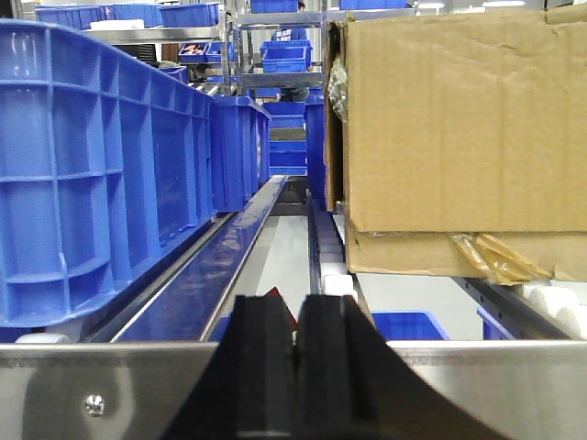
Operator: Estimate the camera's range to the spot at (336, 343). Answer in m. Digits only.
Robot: 0.093
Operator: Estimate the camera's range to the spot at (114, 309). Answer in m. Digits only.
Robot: 0.303
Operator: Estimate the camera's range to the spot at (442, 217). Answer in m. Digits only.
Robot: 0.339
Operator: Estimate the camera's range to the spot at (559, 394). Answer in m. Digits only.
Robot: 0.177
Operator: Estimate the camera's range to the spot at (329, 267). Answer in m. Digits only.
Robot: 0.396
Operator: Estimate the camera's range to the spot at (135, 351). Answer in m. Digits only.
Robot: 0.167
